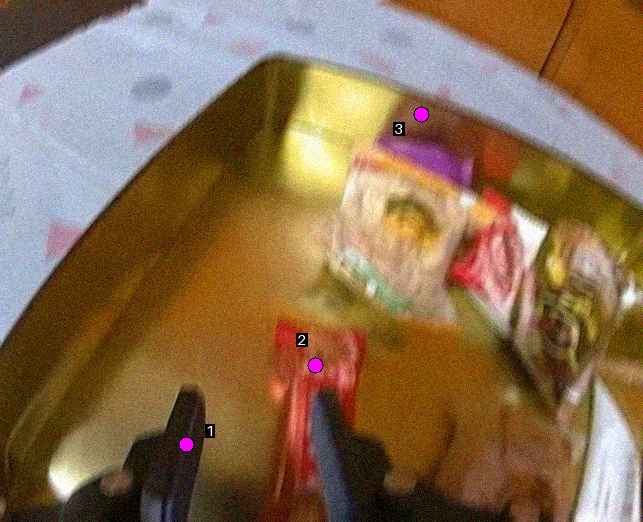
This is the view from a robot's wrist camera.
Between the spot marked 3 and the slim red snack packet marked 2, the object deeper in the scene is the spot marked 3.
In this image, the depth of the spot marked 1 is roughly 3.3in.
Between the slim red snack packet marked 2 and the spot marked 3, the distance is 6.4in.
